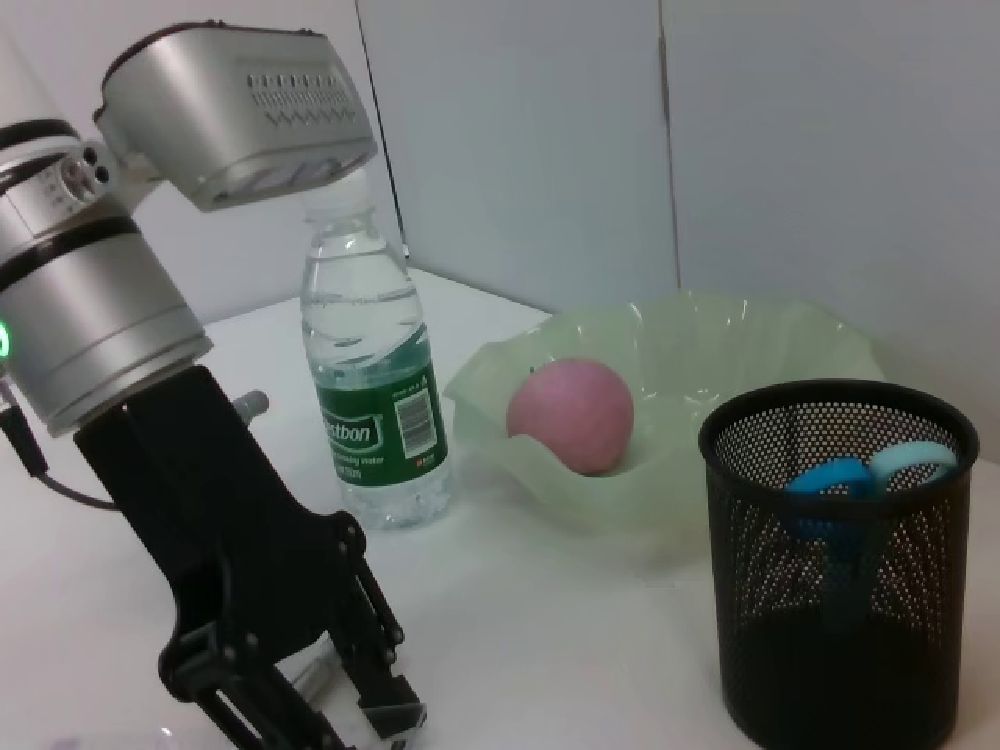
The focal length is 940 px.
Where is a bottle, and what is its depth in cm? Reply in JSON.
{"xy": [366, 339], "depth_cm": 44.2}
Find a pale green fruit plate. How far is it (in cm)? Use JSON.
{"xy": [692, 350], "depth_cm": 56.0}
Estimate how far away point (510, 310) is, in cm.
77.9
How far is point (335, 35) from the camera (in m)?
0.85
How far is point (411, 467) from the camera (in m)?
0.47
